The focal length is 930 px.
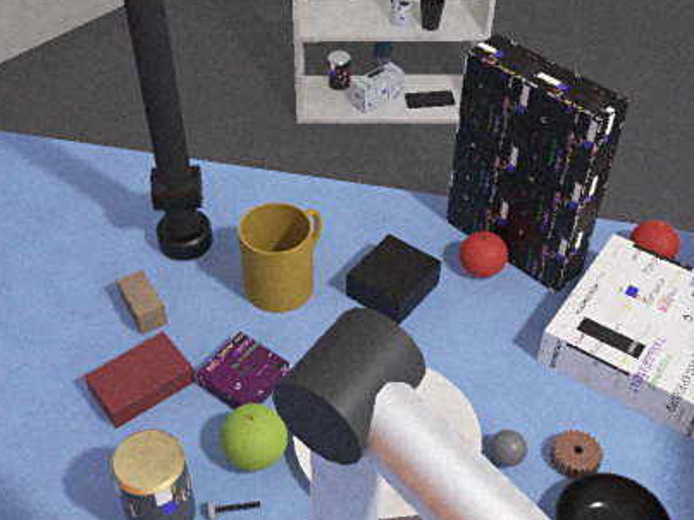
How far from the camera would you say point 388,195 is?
4.381 ft

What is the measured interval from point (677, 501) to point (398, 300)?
375mm

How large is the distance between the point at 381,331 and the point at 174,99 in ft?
2.157

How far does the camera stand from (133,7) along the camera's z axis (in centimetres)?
95.3

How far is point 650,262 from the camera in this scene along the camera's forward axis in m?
1.170

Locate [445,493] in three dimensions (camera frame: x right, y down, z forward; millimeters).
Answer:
(46, 111, 448)

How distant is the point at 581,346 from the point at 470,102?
0.318 m

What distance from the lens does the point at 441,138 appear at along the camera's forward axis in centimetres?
287.5

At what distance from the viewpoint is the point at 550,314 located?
1.187 m

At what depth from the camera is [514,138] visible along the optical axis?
3.655 feet

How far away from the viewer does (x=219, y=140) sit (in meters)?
2.865

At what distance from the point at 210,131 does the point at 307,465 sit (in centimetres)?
202.5

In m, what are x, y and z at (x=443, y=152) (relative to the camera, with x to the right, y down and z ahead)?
(0.291, -0.327, 2.830)

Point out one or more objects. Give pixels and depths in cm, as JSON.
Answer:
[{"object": "box", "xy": [142, 302], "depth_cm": 114.2}, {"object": "mug", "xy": [283, 271], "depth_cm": 112.6}]

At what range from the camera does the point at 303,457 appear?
39.95 inches
